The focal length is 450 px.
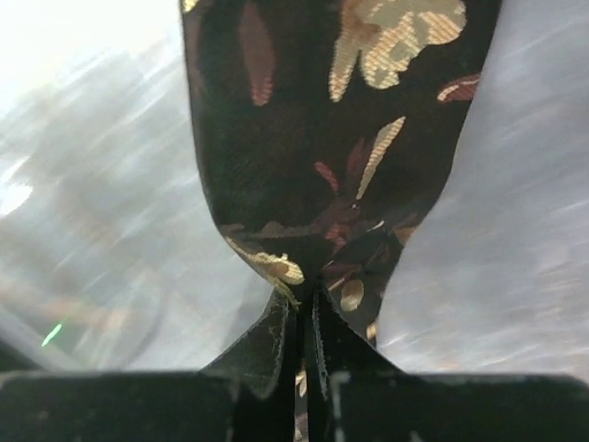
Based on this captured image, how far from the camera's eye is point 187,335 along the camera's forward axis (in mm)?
199

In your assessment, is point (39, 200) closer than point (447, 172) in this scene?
No

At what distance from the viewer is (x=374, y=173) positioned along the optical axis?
0.385 ft

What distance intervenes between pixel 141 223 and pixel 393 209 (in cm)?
8.3

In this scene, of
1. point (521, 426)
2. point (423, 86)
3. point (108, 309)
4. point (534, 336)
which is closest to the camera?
point (521, 426)

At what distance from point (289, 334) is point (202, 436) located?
0.220 ft

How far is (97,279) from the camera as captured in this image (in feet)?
0.579

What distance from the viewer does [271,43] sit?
99 mm

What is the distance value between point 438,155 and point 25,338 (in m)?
0.209

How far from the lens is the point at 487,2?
3.59 inches

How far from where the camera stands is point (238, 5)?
0.095 m

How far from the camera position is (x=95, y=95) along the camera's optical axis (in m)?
0.119

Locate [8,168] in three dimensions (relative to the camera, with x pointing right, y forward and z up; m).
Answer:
(-0.088, 0.141, 0.016)

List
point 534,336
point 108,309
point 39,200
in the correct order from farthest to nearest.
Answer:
point 108,309
point 534,336
point 39,200

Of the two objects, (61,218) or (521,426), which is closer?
(521,426)

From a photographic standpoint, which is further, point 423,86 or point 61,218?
point 61,218

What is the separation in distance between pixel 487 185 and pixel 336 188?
0.141 ft

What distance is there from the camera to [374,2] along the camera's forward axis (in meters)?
0.093

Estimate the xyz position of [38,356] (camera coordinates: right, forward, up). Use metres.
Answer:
(-0.132, 0.233, -0.070)

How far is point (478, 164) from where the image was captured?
0.392 ft

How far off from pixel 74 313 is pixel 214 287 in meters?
0.072

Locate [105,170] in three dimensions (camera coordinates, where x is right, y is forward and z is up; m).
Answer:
(-0.057, 0.137, 0.015)
